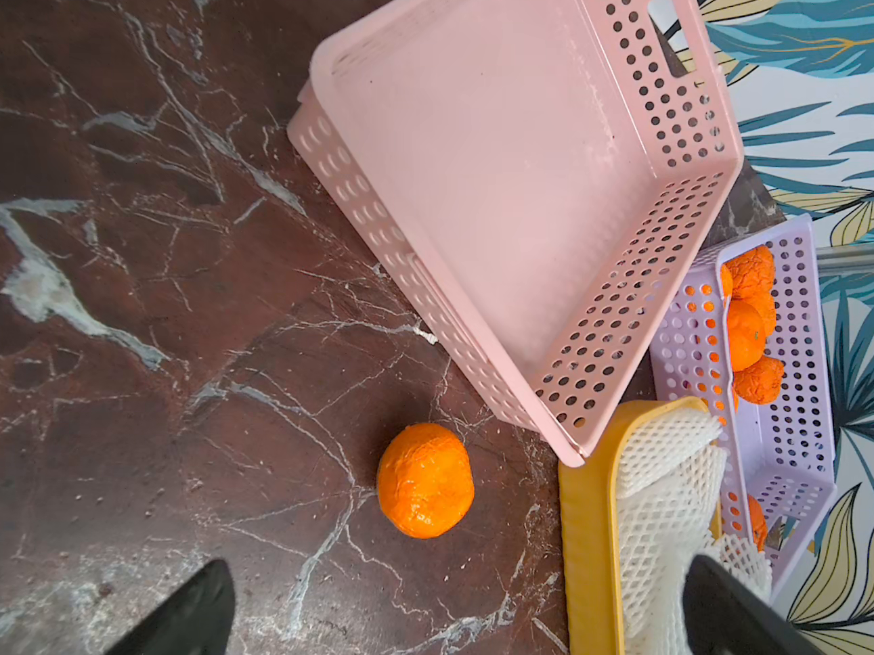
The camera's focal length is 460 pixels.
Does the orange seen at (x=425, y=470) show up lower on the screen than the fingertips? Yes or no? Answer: No
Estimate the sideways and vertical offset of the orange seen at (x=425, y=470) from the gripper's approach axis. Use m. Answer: 0.018m to the left, 0.106m down
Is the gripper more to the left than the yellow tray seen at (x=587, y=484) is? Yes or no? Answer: Yes
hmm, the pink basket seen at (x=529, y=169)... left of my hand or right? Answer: Right
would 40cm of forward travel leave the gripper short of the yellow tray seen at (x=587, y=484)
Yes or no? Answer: No
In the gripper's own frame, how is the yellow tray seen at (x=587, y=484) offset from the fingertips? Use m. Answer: 0.101m to the right, 0.179m down, 0.198m forward
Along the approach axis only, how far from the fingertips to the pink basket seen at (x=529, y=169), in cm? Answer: 32.1cm
